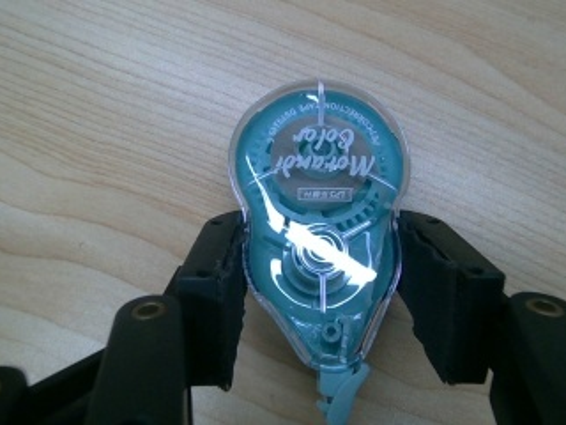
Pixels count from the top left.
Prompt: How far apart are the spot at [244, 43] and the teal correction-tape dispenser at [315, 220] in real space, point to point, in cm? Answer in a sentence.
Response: The spot at [244, 43] and the teal correction-tape dispenser at [315, 220] sit about 8.3cm from each other.

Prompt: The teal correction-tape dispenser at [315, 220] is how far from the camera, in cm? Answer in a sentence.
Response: The picture puts the teal correction-tape dispenser at [315, 220] at a depth of 8.8cm.

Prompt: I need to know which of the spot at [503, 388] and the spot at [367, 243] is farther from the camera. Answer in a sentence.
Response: As for the spot at [503, 388] and the spot at [367, 243], the farther away is the spot at [367, 243].

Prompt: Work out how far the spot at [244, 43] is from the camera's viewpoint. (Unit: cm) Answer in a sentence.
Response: The picture puts the spot at [244, 43] at a depth of 13.8cm.

